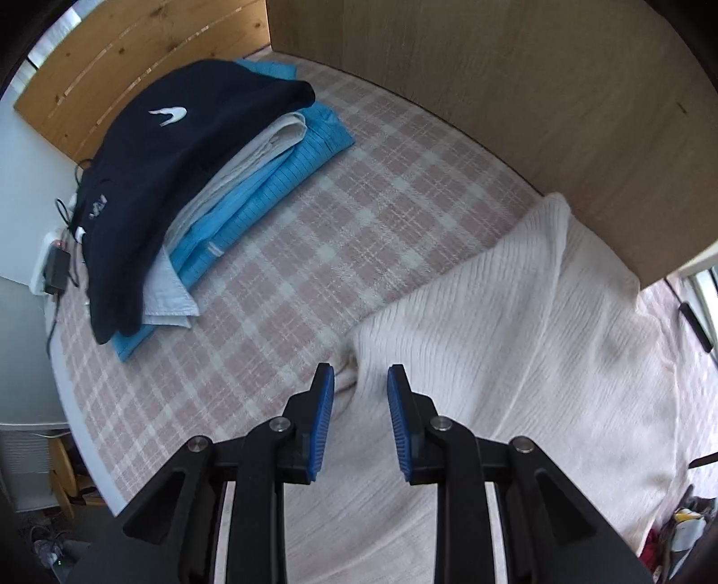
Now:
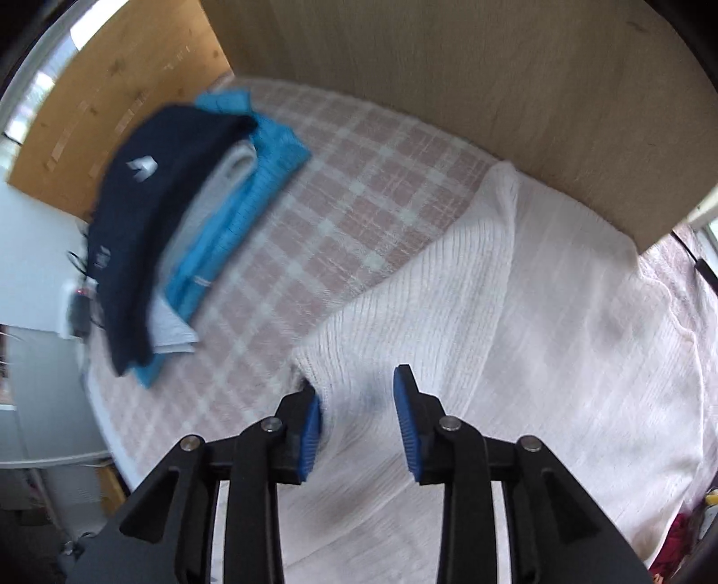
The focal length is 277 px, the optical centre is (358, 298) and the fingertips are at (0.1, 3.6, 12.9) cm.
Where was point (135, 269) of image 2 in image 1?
[144, 221]
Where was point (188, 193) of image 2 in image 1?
[224, 150]
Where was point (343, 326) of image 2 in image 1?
[395, 321]
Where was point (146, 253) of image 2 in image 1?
[161, 205]
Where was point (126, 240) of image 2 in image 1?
[139, 188]
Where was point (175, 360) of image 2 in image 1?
[164, 335]
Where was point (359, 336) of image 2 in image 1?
[407, 333]
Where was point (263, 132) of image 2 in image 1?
[310, 109]
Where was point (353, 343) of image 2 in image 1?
[401, 339]
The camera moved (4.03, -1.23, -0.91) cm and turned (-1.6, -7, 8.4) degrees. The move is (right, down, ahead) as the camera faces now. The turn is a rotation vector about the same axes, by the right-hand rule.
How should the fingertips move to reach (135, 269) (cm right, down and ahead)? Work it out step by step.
In image 1: (144, 221)
Lens distortion: too large to triangulate
Depth by eye ≈ 15.8 cm
Right of the camera ≈ -17.0 cm
Down from the camera ≈ -2.2 cm
From the fingertips = (right, down, depth) − fingertips = (-17.0, -2.2, 15.8) − (0.1, 3.6, 12.9) = (-17.1, -5.8, 2.9) cm
Would the fingertips close on that exact spot? no
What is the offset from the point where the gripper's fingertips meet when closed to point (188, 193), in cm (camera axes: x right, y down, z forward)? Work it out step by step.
In image 1: (224, 150)
Lens distortion: too large to triangulate
Depth by eye ≈ 16.8 cm
Right of the camera ≈ -12.8 cm
Down from the camera ≈ -7.9 cm
From the fingertips = (right, down, depth) − fingertips = (-12.8, -7.9, 16.8) − (0.1, 3.6, 12.9) = (-12.9, -11.5, 3.9) cm
Would the fingertips close on that exact spot? no
